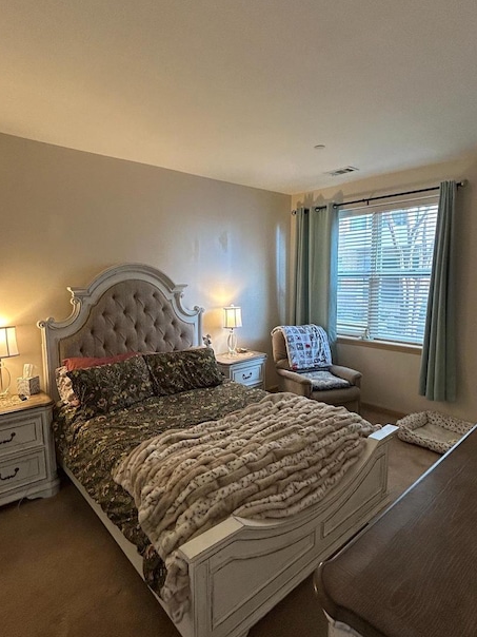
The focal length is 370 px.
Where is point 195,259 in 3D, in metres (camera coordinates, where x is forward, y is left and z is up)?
(3.80, 0.45, 0.60)

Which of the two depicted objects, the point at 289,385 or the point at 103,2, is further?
the point at 289,385

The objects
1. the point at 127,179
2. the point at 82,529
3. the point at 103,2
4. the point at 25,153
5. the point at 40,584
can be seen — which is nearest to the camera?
the point at 103,2

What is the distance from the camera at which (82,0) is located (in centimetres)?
141

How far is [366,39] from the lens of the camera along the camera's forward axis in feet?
5.53

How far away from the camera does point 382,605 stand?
0.60 m

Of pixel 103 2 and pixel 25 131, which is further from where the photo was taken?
pixel 25 131

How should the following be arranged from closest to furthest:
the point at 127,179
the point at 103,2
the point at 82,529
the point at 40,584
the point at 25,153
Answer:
1. the point at 103,2
2. the point at 40,584
3. the point at 82,529
4. the point at 25,153
5. the point at 127,179

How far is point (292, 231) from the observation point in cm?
473

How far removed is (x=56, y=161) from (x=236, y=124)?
1448 mm

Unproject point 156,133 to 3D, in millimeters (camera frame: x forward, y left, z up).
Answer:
(2663, 603, 1347)

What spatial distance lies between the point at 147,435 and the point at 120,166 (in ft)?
7.72

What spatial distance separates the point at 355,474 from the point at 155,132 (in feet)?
8.50

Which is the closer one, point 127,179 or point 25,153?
point 25,153

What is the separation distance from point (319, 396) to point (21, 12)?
3.26 metres

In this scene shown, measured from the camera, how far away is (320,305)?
4.44m

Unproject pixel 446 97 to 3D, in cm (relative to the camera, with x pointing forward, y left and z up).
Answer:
(224, -124, 132)

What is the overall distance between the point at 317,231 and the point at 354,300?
914 mm

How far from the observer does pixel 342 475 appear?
6.35ft

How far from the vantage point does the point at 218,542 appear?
4.38ft

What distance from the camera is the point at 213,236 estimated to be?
3.92 meters

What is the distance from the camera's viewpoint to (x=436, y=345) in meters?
3.50

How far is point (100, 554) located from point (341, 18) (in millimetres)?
2860
